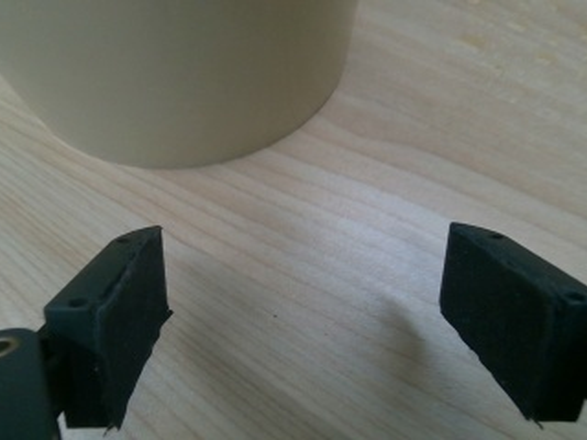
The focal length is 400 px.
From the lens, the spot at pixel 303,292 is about 11.8 centimetres away.
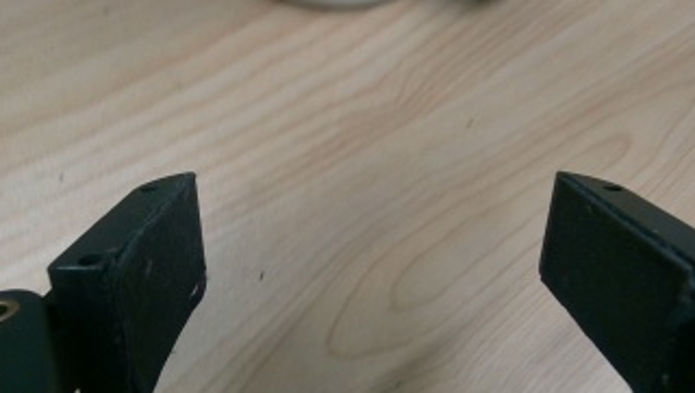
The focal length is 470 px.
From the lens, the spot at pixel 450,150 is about 15.8 centimetres away.
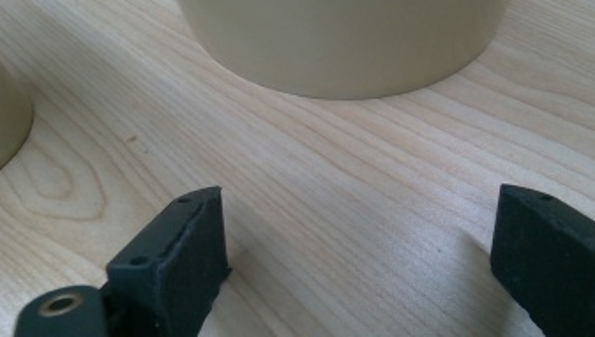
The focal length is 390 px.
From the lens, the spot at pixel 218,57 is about 14.3 centimetres away.
